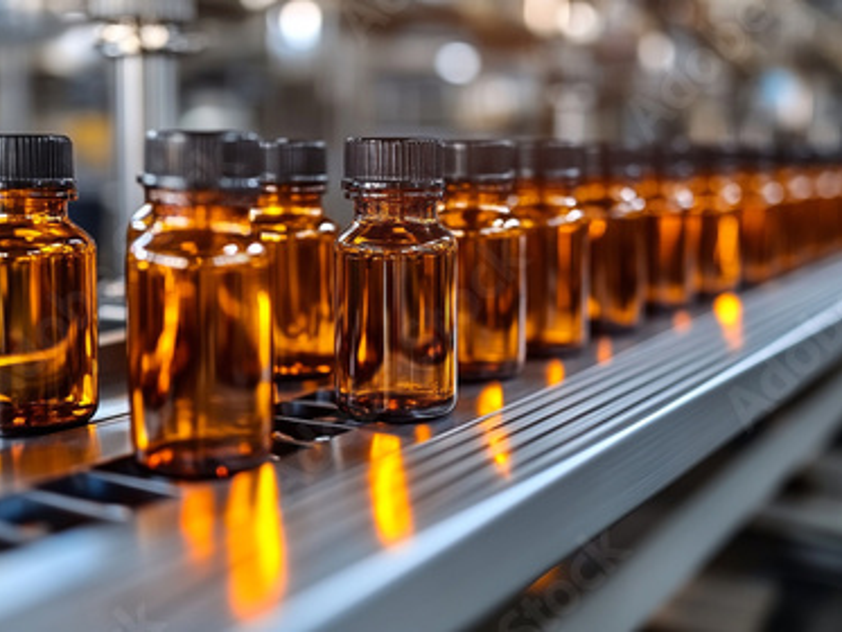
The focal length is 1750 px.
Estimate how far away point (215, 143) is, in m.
0.467
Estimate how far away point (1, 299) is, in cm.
51.0
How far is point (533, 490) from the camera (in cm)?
47.1
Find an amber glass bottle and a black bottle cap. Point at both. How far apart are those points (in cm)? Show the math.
Amber glass bottle: pixel (199, 308), depth ≈ 47.2 cm
Black bottle cap: pixel (202, 161), depth ≈ 46.6 cm
Gap in the image plane ≈ 3.9 cm
Depth gap = 47.2 - 46.6 = 0.6 cm
Distance = √(gap in the image plane² + depth gap²) = √(3.9² + 0.6²) = 3.9 cm
